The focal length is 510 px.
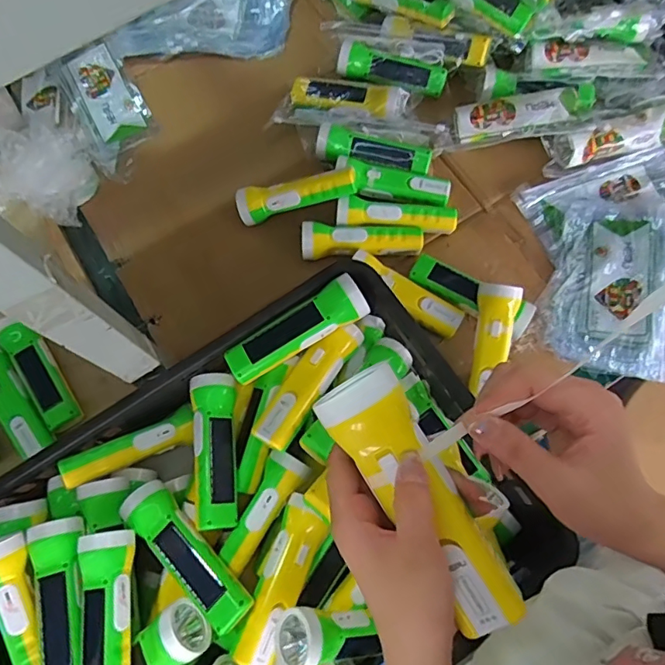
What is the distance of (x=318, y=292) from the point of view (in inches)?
22.79

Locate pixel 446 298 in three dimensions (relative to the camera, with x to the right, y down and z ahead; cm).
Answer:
(15.3, -4.6, 68.8)

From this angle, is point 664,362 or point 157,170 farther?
point 157,170

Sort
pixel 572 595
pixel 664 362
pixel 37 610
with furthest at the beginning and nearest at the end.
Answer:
pixel 664 362, pixel 37 610, pixel 572 595

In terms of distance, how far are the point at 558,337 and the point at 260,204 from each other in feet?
1.475

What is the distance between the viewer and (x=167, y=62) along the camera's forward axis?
851 mm

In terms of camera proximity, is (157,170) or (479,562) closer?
(479,562)

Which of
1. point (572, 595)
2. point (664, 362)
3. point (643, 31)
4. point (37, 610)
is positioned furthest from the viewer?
point (643, 31)

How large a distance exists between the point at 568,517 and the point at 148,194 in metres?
0.716

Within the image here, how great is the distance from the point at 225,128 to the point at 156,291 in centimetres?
28.6

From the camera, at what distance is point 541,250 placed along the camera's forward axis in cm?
73.6

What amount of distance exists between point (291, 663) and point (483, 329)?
0.418 meters

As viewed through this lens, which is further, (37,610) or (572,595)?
(37,610)

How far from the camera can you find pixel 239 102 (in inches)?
32.16

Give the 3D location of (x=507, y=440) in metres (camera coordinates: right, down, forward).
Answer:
(0.094, 0.058, 0.275)

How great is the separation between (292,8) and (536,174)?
509 millimetres

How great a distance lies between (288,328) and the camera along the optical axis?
0.574m

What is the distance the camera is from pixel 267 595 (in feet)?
1.698

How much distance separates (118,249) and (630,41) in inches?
32.46

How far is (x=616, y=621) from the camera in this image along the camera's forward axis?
0.379m

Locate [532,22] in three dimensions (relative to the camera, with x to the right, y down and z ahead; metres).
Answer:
(0.294, -0.456, 0.753)

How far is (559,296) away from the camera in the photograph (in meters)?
0.714

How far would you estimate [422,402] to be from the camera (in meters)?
0.633
